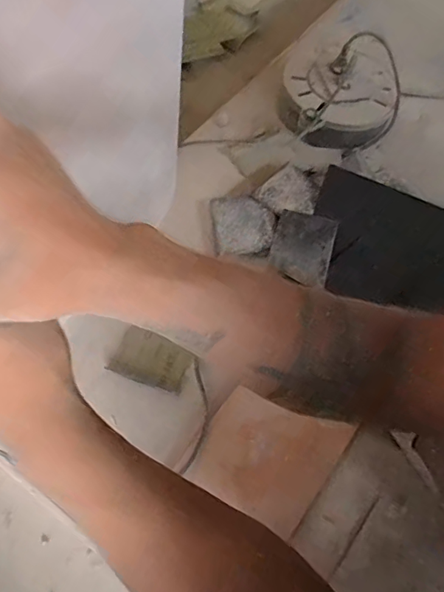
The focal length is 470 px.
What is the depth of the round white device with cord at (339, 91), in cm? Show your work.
Opposite edges: (278, 92), (401, 92)
True size ~ 24.5 cm
Apparent size = 401 - 278 = 123 px
Distance from the camera = focal length * true size / apparent size = 470 * 24.5 / 123 = 93.6 cm
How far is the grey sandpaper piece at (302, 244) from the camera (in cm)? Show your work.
Opposite edges: (312, 214), (297, 282)
True size ~ 11.8 cm
Apparent size = sqrt((312 - 297)**2 + (282 - 214)**2) = 70 px
Distance from the camera = focal length * true size / apparent size = 470 * 11.8 / 70 = 79.2 cm
